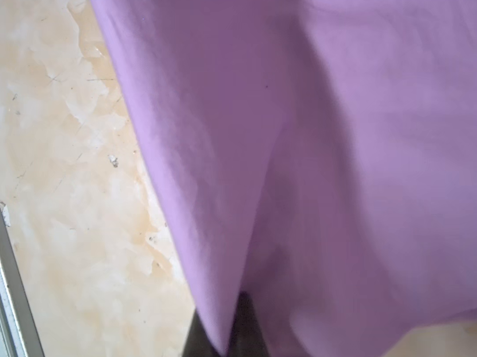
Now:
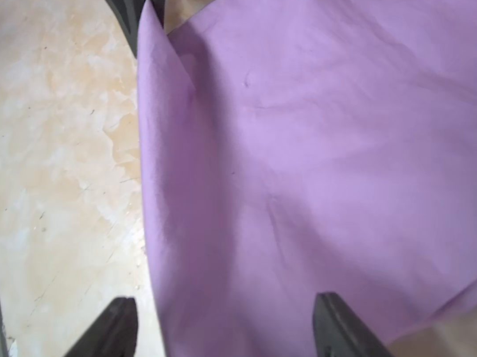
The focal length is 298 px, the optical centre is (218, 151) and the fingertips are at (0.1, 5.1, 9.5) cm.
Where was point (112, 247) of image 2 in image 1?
[82, 148]
